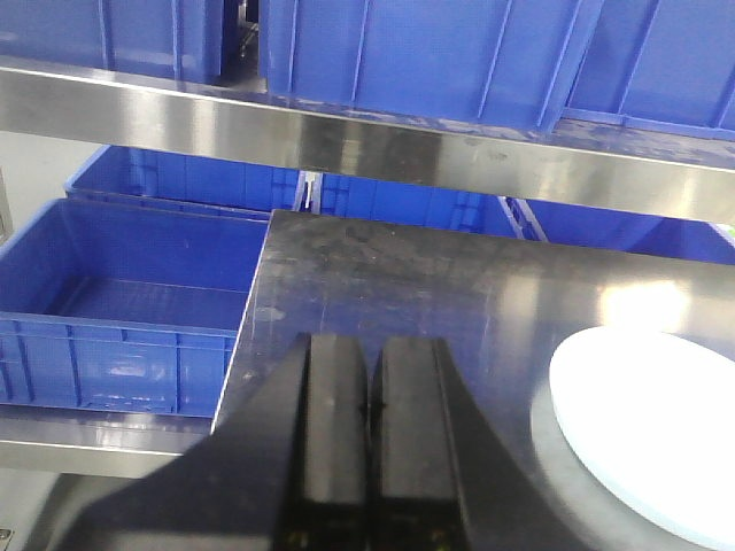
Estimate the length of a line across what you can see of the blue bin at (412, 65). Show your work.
Real size ≈ 31.9 cm
Endpoints: (261, 65), (578, 65)
Size in pixels = 578 − 261 = 317 px
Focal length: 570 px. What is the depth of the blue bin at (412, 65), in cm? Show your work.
Depth = focal length × real size ÷ size in pixels = 570 × 31.9 ÷ 317 = 57.4 cm
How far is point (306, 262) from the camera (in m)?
0.505
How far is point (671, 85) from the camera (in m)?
0.678
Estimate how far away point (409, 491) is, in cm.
7.4
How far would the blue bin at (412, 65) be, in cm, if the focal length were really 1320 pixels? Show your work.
Depth = focal length × real size ÷ size in pixels = 1320 × 31.9 ÷ 317 = 132.8 cm
